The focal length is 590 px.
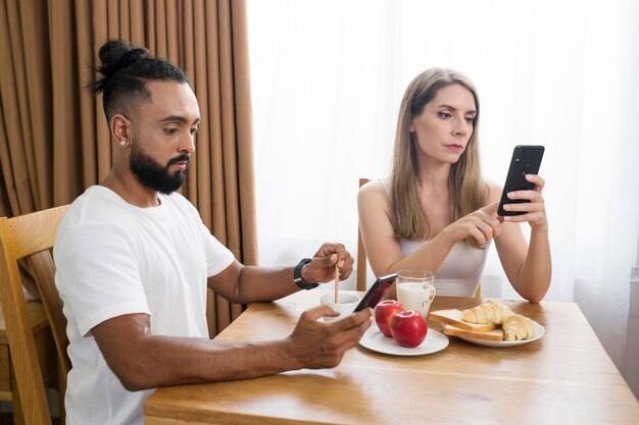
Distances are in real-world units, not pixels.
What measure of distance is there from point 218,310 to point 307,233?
49cm

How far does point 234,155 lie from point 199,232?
33.8 inches

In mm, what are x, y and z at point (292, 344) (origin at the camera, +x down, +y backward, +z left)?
(242, -1078, 49)

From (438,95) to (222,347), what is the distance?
1.14 meters

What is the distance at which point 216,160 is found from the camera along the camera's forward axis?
7.89 feet

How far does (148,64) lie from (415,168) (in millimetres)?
994

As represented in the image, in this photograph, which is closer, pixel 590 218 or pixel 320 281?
pixel 320 281

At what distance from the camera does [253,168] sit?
2.41 meters

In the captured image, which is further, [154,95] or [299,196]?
[299,196]

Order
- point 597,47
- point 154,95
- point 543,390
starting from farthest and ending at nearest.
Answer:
point 597,47 > point 154,95 > point 543,390

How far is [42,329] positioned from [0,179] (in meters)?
0.79

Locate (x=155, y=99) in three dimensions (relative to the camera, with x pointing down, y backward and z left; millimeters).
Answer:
(-258, -1348, 374)

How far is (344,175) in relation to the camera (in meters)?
2.40

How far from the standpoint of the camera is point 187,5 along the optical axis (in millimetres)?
2348

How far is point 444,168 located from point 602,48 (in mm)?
800

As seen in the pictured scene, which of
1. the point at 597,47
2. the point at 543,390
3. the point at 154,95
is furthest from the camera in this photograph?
the point at 597,47

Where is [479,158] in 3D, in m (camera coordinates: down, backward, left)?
(-0.18, -1.97, -0.53)

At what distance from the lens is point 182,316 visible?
4.57ft

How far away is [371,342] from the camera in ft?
4.00

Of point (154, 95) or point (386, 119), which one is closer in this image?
point (154, 95)

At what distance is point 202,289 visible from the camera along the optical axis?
60.1 inches

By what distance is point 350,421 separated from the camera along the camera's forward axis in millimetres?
905

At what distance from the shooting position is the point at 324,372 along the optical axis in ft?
3.59
